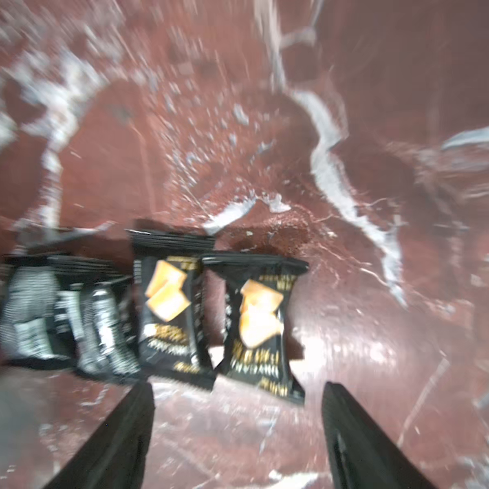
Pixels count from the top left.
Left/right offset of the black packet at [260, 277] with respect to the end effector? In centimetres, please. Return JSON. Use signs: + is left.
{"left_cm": -1.1}
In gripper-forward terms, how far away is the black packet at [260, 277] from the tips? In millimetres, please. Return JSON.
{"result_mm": 47}
